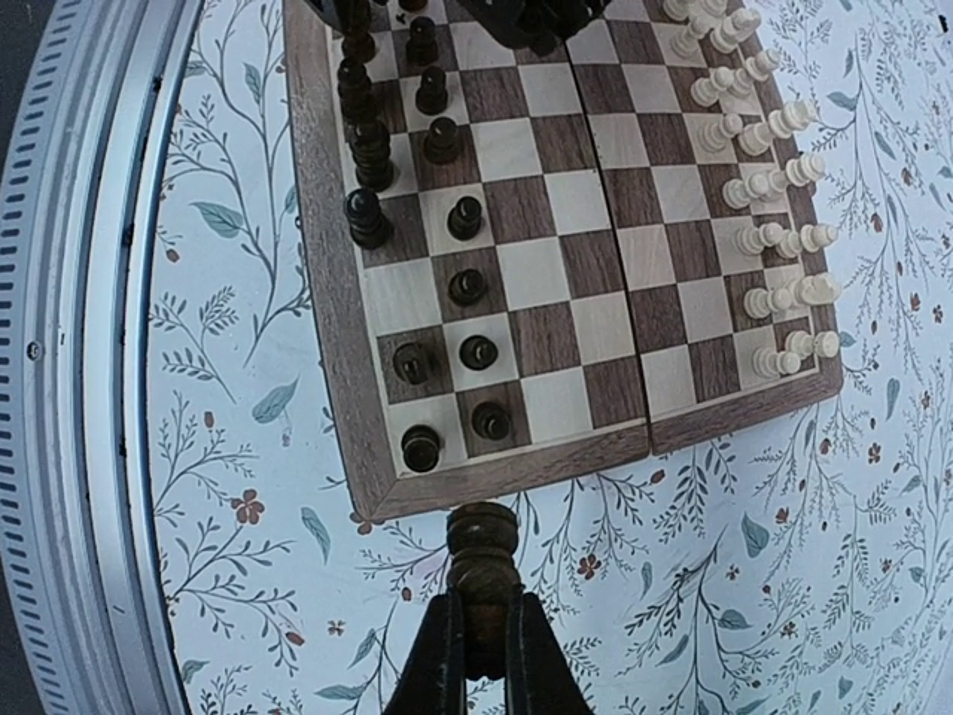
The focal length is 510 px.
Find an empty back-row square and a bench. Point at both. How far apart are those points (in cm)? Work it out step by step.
Empty back-row square: at (390, 291), depth ≈ 22.0 cm
Bench: at (225, 522), depth ≈ 23.3 cm
Difference in the image plane ≈ 14.8 cm
Depth difference = 23.3 - 22.0 = 1.3 cm
Distance = √(difference in the image plane² + depth difference²) = √(14.8² + 1.3²) = 14.9 cm
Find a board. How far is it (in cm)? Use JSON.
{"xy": [521, 466], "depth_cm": 22.8}
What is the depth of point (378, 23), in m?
0.218
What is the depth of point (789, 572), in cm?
28.0
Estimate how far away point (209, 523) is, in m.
0.232
